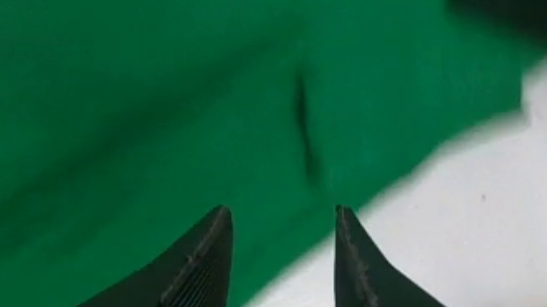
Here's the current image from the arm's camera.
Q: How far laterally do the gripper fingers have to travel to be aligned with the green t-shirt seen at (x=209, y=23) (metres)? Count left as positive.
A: 0.035
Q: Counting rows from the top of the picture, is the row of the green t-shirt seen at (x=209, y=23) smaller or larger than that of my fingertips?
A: smaller
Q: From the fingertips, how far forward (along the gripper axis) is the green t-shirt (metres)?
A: 0.124
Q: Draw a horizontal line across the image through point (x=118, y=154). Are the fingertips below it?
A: yes
